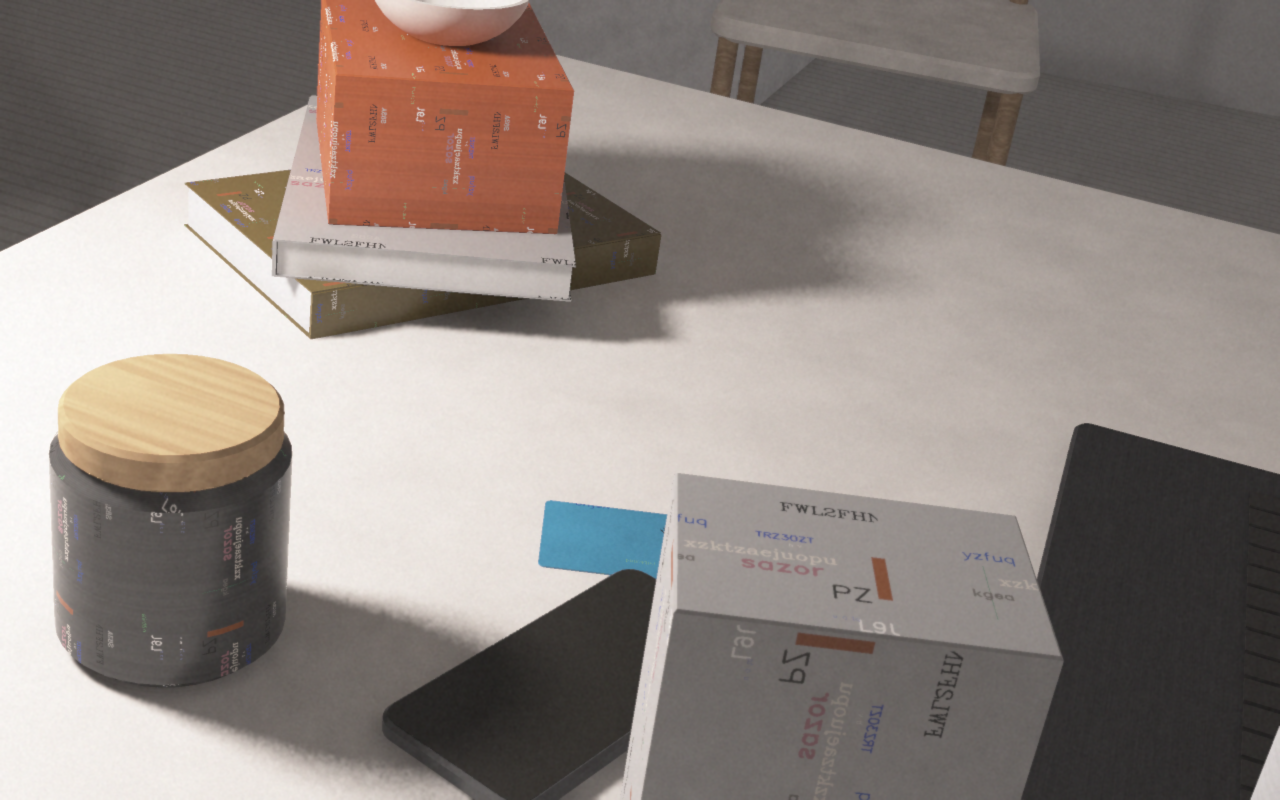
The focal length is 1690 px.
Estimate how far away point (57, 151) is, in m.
2.726
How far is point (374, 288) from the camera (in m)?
0.892
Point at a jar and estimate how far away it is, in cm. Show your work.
Position in the image: (170, 519)
Edge pixels: (171, 354), (171, 686)
Apparent span = 686 − 354 = 332 px
Physical span ≈ 12.3 cm
Depth = focal length × physical span ÷ apparent span = 1690 × 12.3 ÷ 332 = 62.6 cm
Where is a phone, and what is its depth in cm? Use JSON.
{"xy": [536, 699], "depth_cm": 63.4}
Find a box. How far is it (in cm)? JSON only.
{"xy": [440, 126], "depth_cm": 88.1}
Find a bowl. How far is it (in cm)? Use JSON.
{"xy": [453, 19], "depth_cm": 89.3}
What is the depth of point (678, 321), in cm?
96.1
